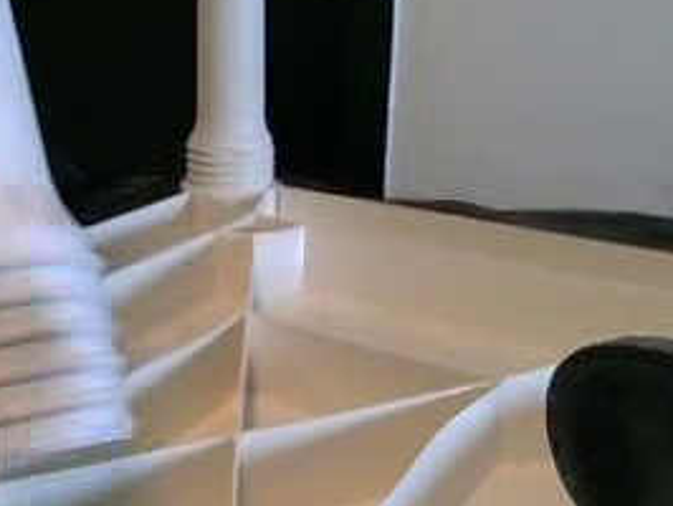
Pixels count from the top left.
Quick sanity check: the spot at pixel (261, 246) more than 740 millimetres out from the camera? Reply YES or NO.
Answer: NO
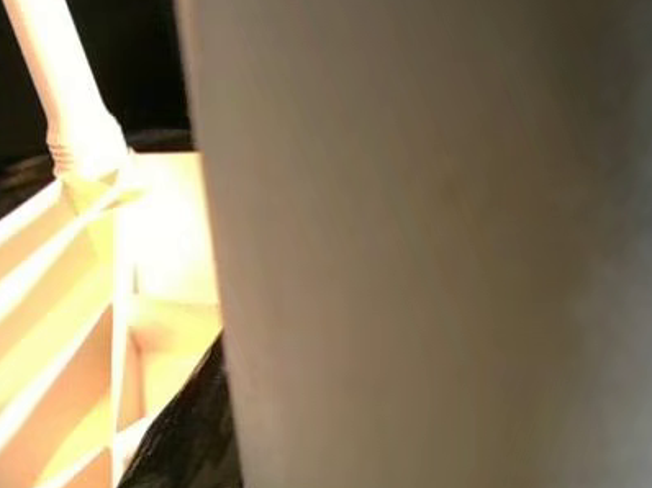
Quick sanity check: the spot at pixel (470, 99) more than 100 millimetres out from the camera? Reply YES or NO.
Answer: NO
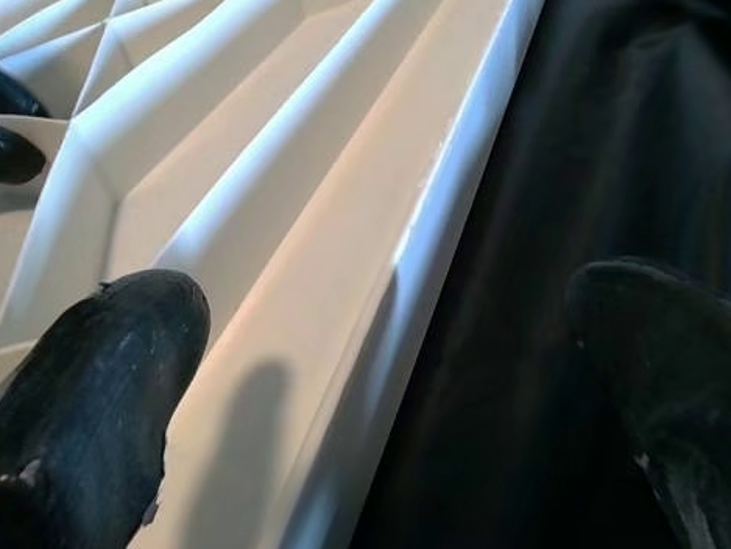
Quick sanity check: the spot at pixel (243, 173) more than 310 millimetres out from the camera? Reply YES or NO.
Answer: NO
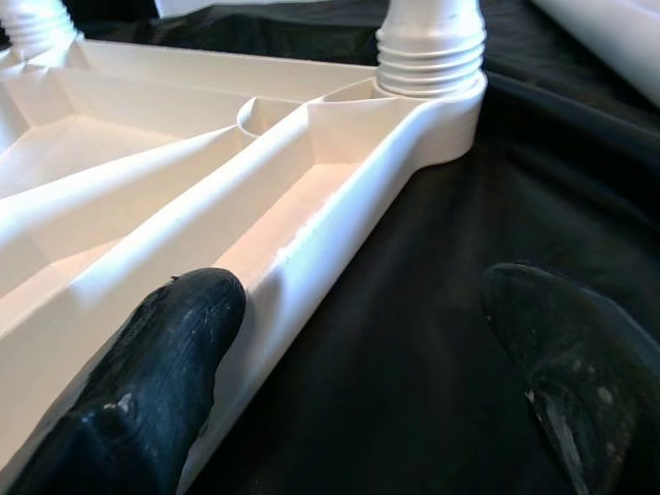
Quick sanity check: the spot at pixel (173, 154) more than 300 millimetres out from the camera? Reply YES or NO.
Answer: NO
